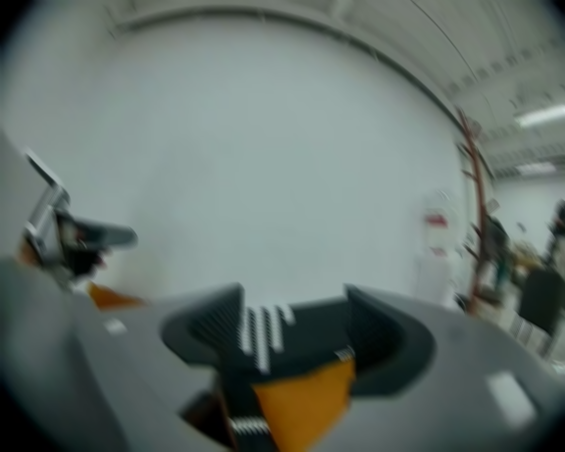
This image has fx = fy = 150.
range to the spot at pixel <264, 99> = 619 mm
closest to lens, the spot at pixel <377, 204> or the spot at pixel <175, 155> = the spot at pixel <175, 155>
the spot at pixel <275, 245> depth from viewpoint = 662 mm
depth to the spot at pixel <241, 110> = 602 mm
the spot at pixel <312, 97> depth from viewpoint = 667 mm
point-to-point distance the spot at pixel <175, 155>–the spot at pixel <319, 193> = 704 mm
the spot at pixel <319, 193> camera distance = 692 mm
